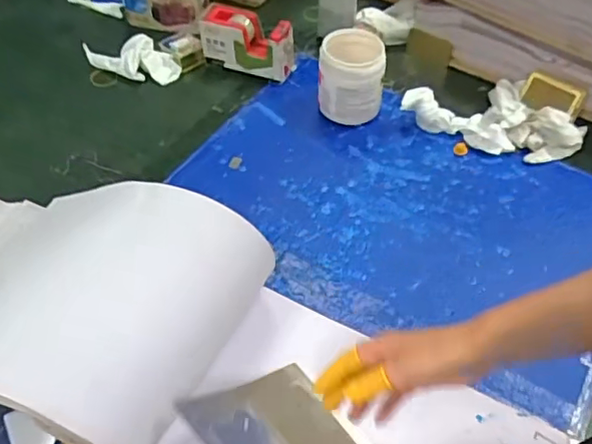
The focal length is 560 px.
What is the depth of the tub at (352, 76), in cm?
85.3
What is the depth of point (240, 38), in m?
0.88
